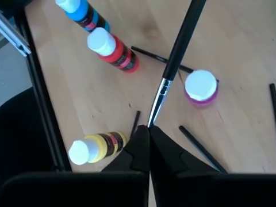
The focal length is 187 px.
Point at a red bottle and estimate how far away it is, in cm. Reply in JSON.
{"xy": [111, 49], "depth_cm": 21.9}
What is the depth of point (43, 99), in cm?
35.6
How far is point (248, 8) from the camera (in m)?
0.246
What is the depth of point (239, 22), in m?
0.249
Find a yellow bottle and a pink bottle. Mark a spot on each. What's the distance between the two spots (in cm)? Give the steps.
Yellow bottle: pixel (95, 147), depth: about 21.5 cm
Pink bottle: pixel (201, 88), depth: about 16.5 cm
Gap in the image plane: about 12.2 cm
Depth gap = 21.5 - 16.5 = 5.0 cm
Total distance = sqrt(gap in the image plane^2 + depth gap^2) = sqrt(12.2^2 + 5.0^2) = 13.2 cm
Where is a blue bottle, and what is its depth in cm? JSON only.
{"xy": [80, 14], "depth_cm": 25.5}
